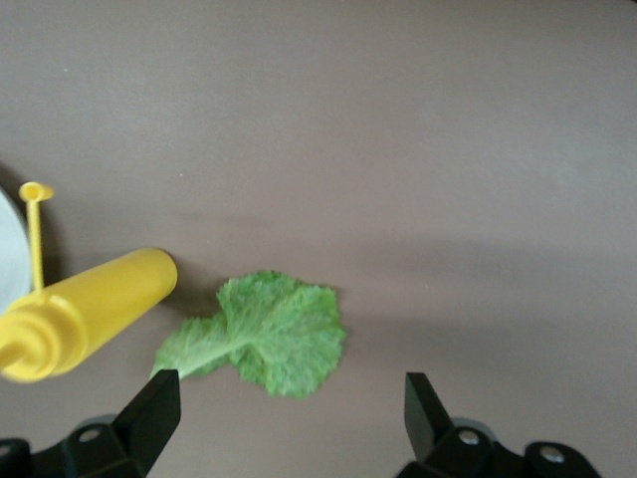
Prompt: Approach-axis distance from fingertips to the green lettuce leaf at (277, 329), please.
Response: 0.161 metres along the approach axis.

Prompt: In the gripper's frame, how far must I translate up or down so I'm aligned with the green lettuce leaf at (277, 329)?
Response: Shift 0.034 metres down.

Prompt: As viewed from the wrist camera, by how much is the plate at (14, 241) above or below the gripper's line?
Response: Nudge it 0.040 metres up.

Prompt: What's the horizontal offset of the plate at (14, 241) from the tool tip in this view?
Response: Approximately 0.248 metres to the left.

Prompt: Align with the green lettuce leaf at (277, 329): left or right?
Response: left

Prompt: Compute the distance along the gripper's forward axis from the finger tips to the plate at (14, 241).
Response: Roughly 0.169 metres.

